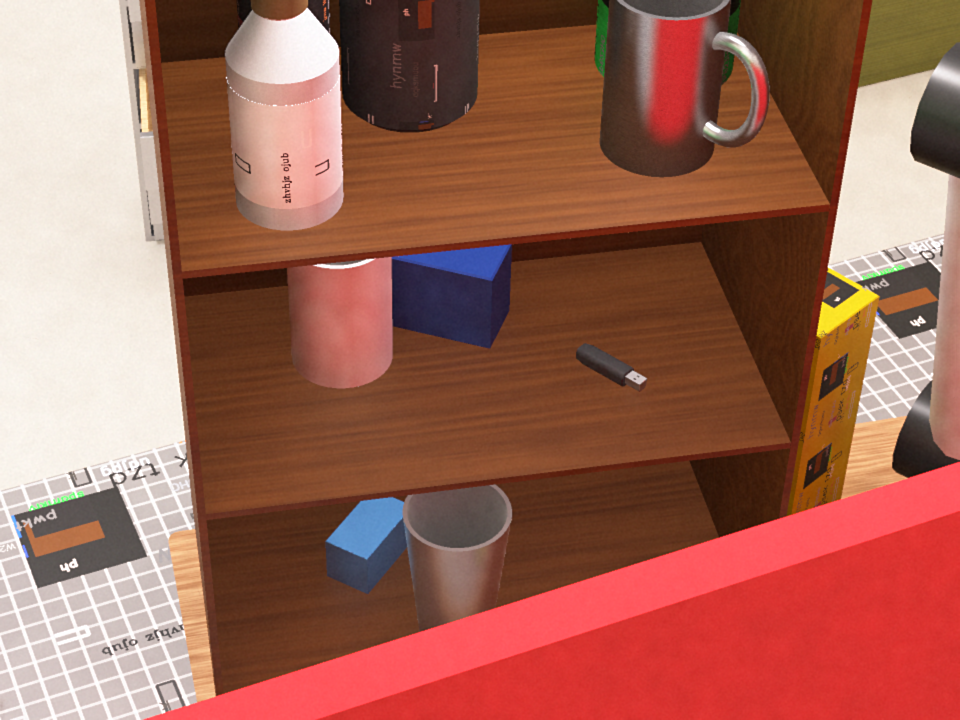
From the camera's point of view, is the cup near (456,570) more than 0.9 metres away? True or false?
true
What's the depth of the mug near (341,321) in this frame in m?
about 1.28 metres
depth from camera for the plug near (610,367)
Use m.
about 1.32 metres
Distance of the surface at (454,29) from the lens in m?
about 1.17 metres
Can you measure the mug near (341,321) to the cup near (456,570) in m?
about 0.18 metres
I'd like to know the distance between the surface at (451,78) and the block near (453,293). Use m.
about 0.18 metres
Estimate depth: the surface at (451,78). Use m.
about 1.19 metres
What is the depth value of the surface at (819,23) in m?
about 1.15 metres
